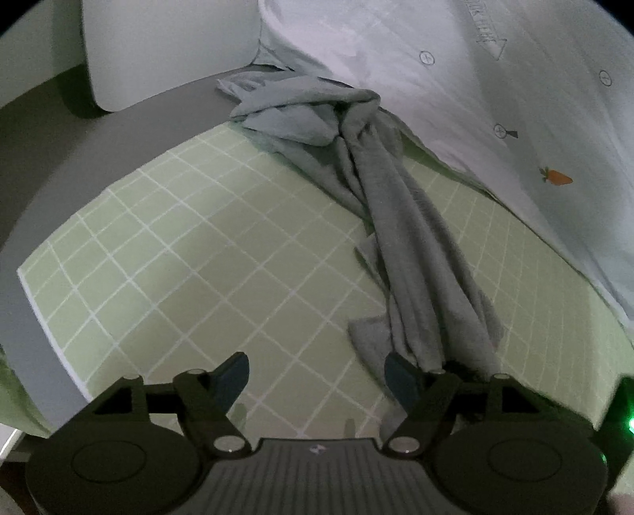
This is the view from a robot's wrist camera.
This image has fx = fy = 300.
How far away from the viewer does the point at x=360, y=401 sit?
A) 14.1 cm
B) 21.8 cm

B

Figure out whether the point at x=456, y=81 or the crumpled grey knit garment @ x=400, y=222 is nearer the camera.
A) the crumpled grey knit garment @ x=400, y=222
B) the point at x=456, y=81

A

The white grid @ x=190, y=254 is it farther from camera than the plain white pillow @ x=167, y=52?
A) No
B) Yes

A

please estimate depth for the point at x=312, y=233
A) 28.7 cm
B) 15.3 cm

A

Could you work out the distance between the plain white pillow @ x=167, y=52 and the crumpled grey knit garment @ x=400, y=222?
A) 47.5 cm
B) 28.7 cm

A

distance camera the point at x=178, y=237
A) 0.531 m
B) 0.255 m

B

